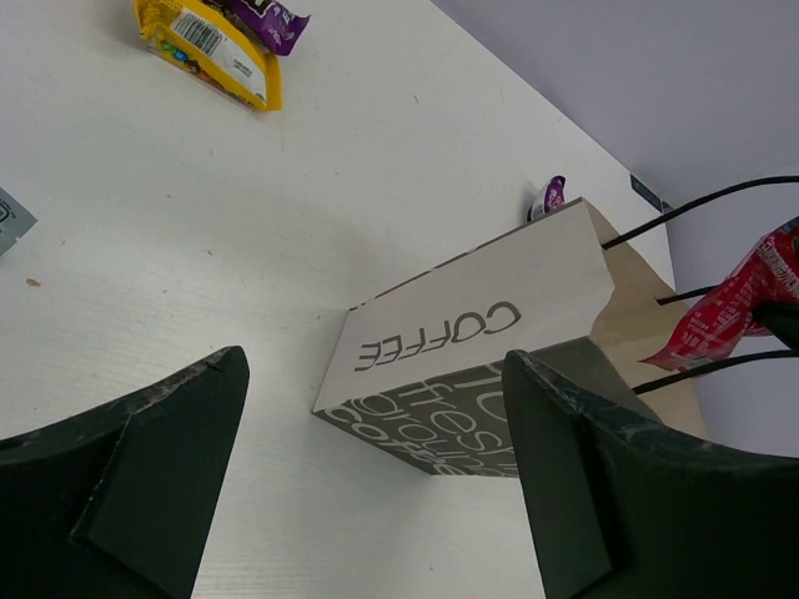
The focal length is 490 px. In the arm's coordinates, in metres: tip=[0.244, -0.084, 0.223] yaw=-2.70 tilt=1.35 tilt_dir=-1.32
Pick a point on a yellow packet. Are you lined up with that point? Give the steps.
Yellow packet: at (184, 31)
Spot straight below the gripper: (169, 432)
Error right in the picture ≈ -0.049 m (measured in the arm's xy plane; from this camera angle, the point appears right of the landing spot)
Error up in the picture ≈ 0.271 m
Picture right, in the arm's axes = (cos(yaw), sin(yaw)) = (cos(-2.70), sin(-2.70)) = (-0.904, -0.427)
Picture up, in the arm's axes = (-sin(yaw), cos(yaw)) = (0.427, -0.904)
Move = error right × picture right + error up × picture up = -0.049 × (-0.904, -0.427) + 0.271 × (0.427, -0.904) = (0.160, -0.224) m
Target = tip + move = (0.244, -0.084) + (0.160, -0.224) = (0.404, -0.308) m
Length of the move = √(0.160² + (-0.224)²) = 0.275 m
Lined up (within 0.02 m)? 0.275 ≥ 0.02, so no
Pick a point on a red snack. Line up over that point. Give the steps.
Red snack: at (714, 325)
Spot straight below the gripper: (169, 432)
Error right in the picture ≈ 0.164 m
Error up in the picture ≈ 0.036 m
Picture right, in the arm's axes = (cos(yaw), sin(yaw)) = (cos(-2.70), sin(-2.70)) = (-0.904, -0.427)
Picture up, in the arm's axes = (-sin(yaw), cos(yaw)) = (0.427, -0.904)
Move = error right × picture right + error up × picture up = 0.164 × (-0.904, -0.427) + 0.036 × (0.427, -0.904) = (-0.133, -0.103) m
Target = tip + move = (0.244, -0.084) + (-0.133, -0.103) = (0.111, -0.187) m
Length of the move = √((-0.133)² + (-0.103)²) = 0.168 m
Lined up before the move (within 0.02 m)? 0.168 ≥ 0.02, so no
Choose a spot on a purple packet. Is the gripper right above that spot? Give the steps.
Purple packet: at (279, 28)
Spot straight below the gripper: (169, 432)
Error right in the picture ≈ 0.019 m
Error up in the picture ≈ 0.328 m
Picture right, in the arm's axes = (cos(yaw), sin(yaw)) = (cos(-2.70), sin(-2.70)) = (-0.904, -0.427)
Picture up, in the arm's axes = (-sin(yaw), cos(yaw)) = (0.427, -0.904)
Move = error right × picture right + error up × picture up = 0.019 × (-0.904, -0.427) + 0.328 × (0.427, -0.904) = (0.123, -0.305) m
Target = tip + move = (0.244, -0.084) + (0.123, -0.305) = (0.367, -0.389) m
Length of the move = √(0.123² + (-0.305)²) = 0.329 m
Lined up (within 0.02 m)? 0.329 ≥ 0.02, so no
